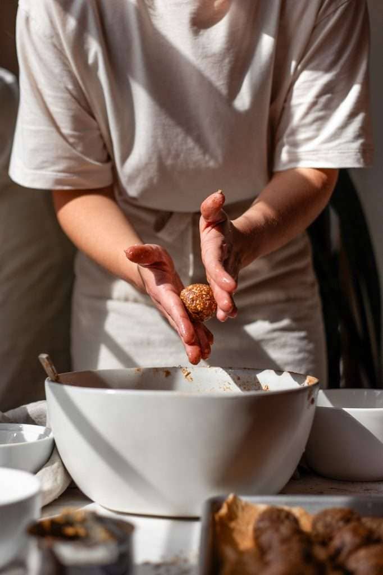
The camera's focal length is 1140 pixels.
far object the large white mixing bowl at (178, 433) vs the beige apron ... The beige apron
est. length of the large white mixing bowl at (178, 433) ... 26 cm
